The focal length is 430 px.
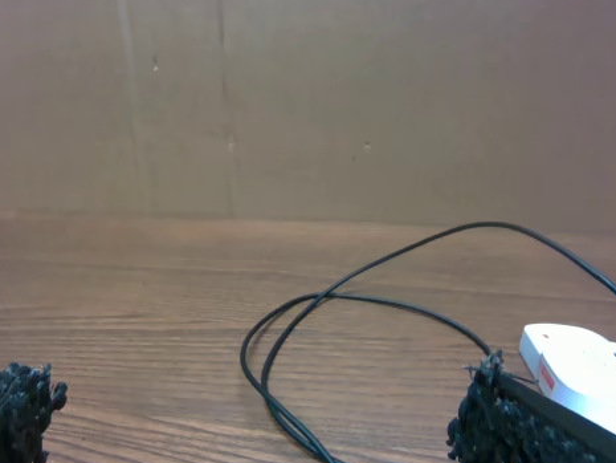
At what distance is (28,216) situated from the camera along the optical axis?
0.66 meters

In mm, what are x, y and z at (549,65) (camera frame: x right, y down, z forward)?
(284, -197, 540)

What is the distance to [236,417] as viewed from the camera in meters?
0.31

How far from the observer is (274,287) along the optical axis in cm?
47.6

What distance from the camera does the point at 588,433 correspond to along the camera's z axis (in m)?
0.07

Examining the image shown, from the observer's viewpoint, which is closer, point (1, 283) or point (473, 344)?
point (473, 344)

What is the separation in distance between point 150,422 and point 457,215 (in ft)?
1.58

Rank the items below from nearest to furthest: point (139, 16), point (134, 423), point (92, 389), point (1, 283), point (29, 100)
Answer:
point (134, 423), point (92, 389), point (1, 283), point (139, 16), point (29, 100)

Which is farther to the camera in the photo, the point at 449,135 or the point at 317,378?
the point at 449,135

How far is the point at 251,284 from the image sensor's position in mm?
481

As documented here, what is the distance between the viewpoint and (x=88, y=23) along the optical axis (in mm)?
559

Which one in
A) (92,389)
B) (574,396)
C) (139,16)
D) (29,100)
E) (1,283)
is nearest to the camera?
(574,396)

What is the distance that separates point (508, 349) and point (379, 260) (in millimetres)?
177

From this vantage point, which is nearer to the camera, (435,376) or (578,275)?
(435,376)

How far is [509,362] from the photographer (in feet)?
1.23

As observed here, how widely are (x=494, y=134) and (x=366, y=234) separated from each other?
8.08 inches

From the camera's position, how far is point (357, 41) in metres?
0.55

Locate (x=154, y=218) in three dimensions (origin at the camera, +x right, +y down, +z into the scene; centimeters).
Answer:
(-24.2, -2.1, 65.3)

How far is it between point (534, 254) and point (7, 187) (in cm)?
79.4

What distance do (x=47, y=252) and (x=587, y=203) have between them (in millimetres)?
720

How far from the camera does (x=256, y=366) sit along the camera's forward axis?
1.186 ft

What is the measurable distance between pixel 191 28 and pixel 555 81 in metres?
0.46

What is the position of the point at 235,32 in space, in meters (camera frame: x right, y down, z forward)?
(-0.095, -0.259, 0.551)
